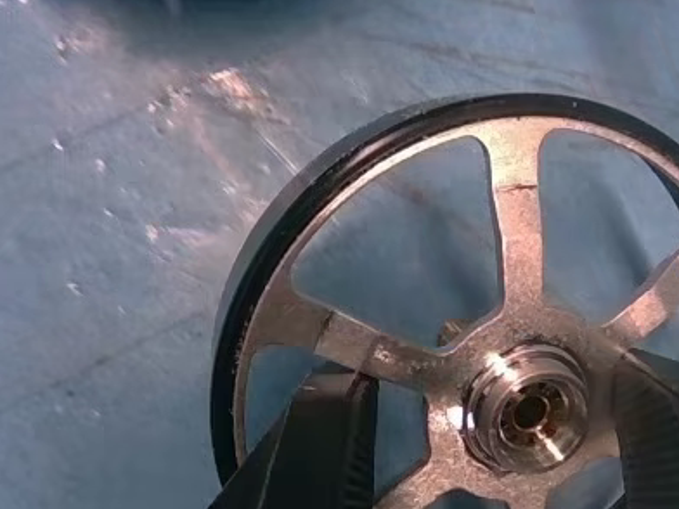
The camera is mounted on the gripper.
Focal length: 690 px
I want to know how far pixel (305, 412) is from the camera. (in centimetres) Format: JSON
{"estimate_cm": 7.7}
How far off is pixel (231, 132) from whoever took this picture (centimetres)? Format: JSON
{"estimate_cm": 13.1}
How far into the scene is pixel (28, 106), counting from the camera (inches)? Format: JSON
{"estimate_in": 5.0}
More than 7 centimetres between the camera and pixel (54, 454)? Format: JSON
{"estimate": true}
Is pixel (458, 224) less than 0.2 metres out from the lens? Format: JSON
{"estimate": true}
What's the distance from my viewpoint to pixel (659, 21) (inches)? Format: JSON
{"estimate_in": 5.2}
